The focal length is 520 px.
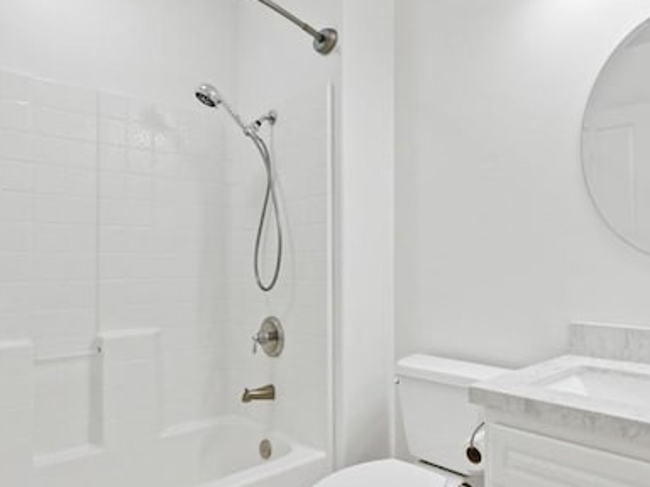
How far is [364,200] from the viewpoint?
2049 mm

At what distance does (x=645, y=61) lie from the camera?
54.1 inches

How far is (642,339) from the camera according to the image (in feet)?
4.42

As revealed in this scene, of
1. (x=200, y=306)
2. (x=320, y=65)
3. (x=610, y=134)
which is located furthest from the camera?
(x=200, y=306)

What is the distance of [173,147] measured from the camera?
247 cm

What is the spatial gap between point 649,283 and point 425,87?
3.63 ft

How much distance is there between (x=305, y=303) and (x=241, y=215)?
2.11 feet

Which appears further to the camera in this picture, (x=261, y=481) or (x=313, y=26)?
(x=313, y=26)

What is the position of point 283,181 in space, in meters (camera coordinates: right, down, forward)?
(-0.16, -0.26, 2.24)

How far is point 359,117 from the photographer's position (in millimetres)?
2039

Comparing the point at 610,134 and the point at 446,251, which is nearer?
the point at 610,134

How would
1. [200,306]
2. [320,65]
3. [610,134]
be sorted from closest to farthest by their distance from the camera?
[610,134]
[320,65]
[200,306]

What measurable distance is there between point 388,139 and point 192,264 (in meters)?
1.08

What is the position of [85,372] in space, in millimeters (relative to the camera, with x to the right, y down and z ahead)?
(-933, 517, 2202)

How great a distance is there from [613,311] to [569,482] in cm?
64

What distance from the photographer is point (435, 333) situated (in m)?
1.94

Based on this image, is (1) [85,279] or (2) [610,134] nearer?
(2) [610,134]

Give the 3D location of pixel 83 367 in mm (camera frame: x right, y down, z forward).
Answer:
(-938, 496, 2200)

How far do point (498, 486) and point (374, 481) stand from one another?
0.54m

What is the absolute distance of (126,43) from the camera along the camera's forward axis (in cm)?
239

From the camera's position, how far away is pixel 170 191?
245cm

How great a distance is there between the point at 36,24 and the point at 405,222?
1605 mm

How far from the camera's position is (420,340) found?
6.57 ft
